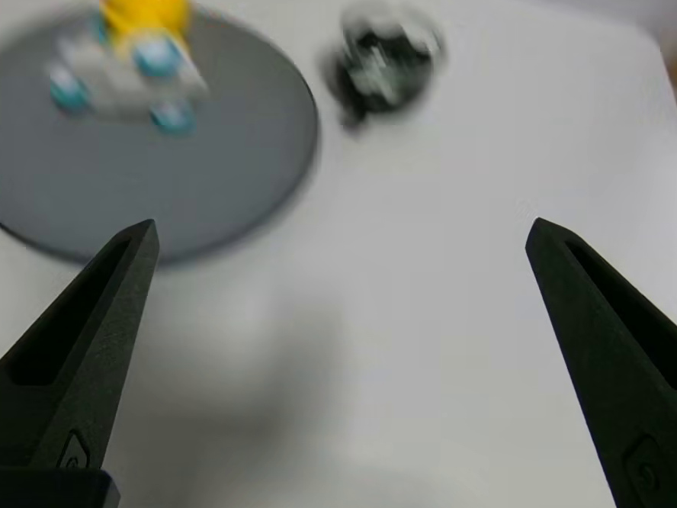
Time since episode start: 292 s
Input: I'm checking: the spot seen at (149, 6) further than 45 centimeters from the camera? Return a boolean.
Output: false
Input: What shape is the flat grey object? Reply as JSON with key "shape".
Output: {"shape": "round"}
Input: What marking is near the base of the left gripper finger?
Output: a small spiral-like logo
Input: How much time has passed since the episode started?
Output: 292 seconds
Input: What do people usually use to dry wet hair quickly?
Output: a hair dryer
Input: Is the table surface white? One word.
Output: Yes
